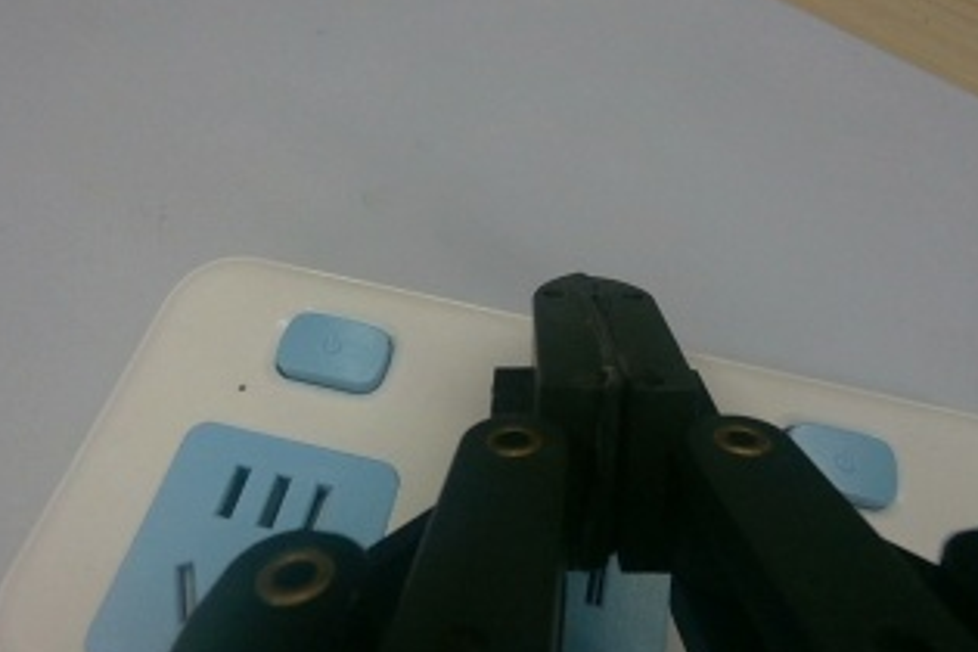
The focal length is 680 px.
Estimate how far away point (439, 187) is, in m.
0.173
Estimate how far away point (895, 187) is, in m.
0.185
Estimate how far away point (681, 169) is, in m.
0.182
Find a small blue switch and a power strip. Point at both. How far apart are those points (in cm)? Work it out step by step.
Small blue switch: at (333, 352), depth ≈ 11.1 cm
Power strip: at (234, 454), depth ≈ 10.3 cm
Difference across the image ≈ 2.0 cm
Depth difference = 11.1 − 10.3 = 0.8 cm
Distance = √(difference across the image² + depth difference²) = √(2.0² + 0.8²) = 2.2 cm
